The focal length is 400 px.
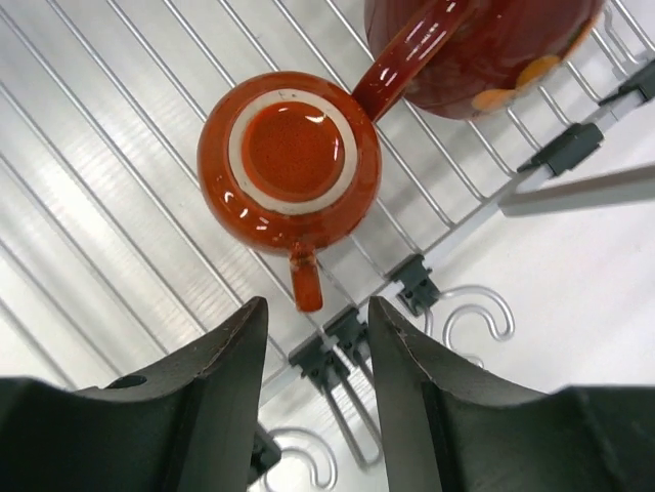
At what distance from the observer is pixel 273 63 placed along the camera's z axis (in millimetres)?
246

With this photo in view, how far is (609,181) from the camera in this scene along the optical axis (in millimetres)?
121

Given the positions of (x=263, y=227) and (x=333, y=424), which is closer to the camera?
(x=263, y=227)

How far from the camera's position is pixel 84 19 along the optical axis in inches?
9.59

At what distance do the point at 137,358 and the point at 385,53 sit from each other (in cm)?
22.3

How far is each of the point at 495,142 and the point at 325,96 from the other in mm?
161

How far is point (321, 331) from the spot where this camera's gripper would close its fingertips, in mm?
55

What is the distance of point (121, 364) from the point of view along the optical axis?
249 mm

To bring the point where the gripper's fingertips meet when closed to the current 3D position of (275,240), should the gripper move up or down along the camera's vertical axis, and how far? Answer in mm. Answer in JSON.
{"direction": "up", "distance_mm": 24}

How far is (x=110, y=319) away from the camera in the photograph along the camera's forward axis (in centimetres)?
24.8

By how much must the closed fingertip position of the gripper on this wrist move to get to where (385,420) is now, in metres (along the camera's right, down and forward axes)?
(0.020, 0.027, -0.038)

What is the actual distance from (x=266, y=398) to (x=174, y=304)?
0.10m

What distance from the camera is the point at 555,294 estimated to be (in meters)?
0.28

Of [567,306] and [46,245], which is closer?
[46,245]

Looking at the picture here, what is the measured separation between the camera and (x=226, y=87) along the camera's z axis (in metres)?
0.25

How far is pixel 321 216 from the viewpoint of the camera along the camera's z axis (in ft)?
0.53

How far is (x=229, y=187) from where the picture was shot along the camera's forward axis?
6.18 inches

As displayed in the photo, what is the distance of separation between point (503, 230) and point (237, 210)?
0.19 m

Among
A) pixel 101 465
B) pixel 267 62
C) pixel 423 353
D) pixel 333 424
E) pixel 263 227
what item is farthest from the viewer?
pixel 333 424

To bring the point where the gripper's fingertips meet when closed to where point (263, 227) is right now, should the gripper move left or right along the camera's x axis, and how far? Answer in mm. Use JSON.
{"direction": "left", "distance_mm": 22}

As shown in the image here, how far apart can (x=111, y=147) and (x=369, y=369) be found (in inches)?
7.97

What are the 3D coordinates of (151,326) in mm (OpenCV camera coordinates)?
(-110, 48, 250)

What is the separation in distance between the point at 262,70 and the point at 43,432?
0.25 m

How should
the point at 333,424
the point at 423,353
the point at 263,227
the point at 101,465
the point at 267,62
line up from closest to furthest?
the point at 101,465 → the point at 423,353 → the point at 263,227 → the point at 267,62 → the point at 333,424

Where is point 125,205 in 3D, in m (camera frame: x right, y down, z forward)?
(-0.125, -0.027, 0.248)

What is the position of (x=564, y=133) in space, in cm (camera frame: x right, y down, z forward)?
(11.9, -5.8, 19.8)

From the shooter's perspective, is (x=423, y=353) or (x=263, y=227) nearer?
(x=423, y=353)
